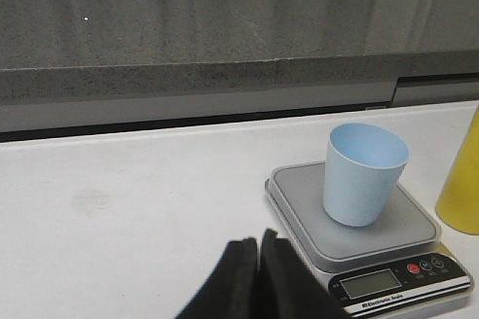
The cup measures sixty-five millimetres across.
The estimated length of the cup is one hundred millimetres.
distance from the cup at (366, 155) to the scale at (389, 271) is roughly one hundred fourteen millimetres
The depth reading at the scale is four hundred fifty millimetres.
